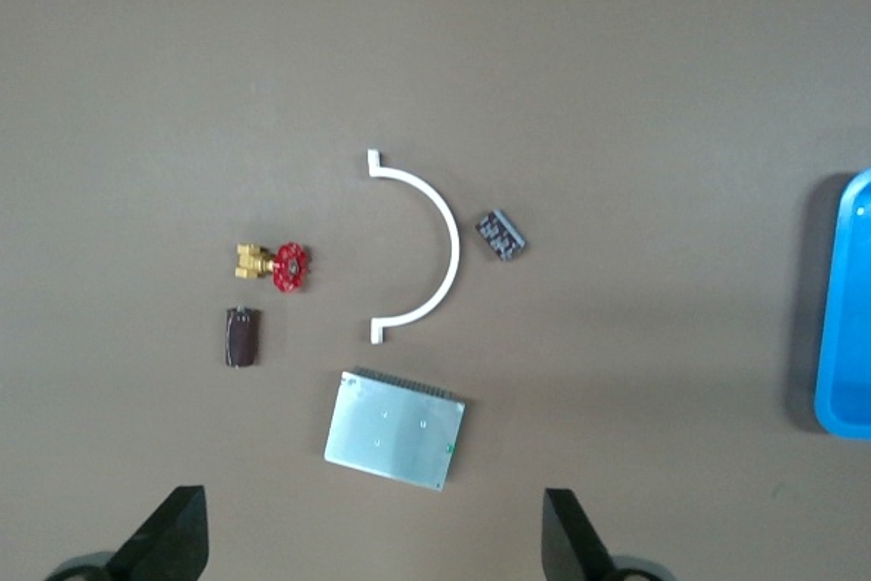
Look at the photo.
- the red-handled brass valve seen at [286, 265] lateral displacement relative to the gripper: Left by 4.6 inches.
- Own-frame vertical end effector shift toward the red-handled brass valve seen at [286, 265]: Up.
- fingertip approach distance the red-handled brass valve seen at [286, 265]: 16.5 inches.
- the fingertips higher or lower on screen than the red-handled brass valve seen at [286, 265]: Lower.
